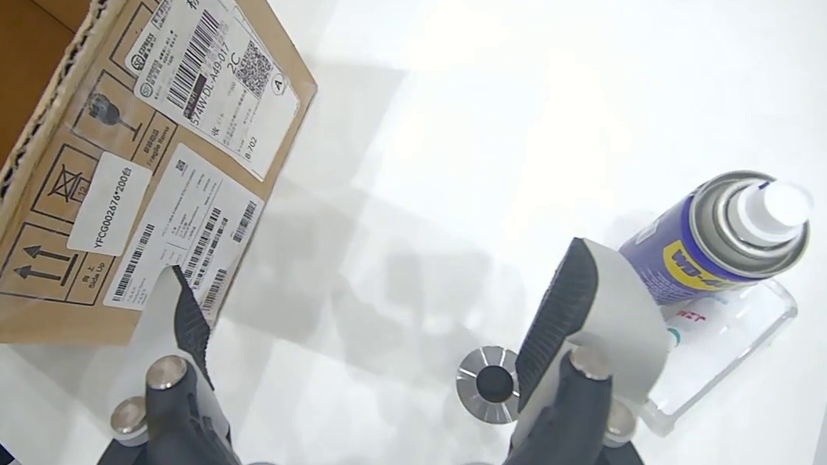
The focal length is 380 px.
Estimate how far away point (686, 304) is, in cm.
19.6
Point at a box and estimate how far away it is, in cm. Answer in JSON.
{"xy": [104, 96], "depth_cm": 17.1}
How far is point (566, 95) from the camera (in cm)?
27.0
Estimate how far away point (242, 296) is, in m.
0.293
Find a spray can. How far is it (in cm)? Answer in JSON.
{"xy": [739, 228], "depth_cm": 12.7}
